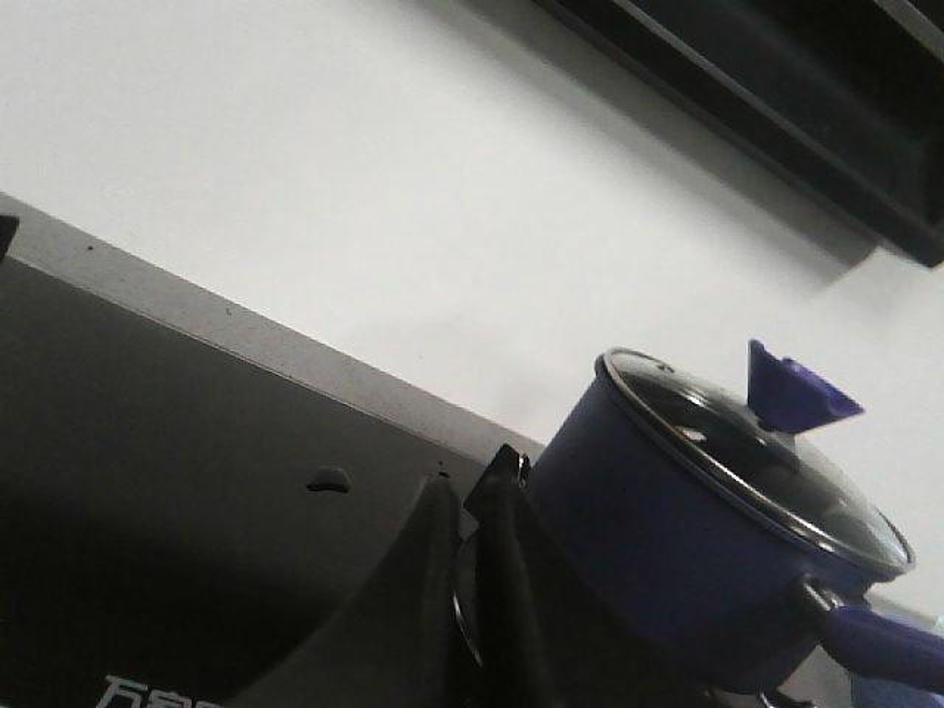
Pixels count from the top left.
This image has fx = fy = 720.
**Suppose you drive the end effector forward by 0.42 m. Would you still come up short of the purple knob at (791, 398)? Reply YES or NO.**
NO

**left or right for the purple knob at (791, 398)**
right

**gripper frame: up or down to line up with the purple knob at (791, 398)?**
down

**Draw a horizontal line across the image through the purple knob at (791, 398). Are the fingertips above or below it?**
below

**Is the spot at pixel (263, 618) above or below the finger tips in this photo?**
below

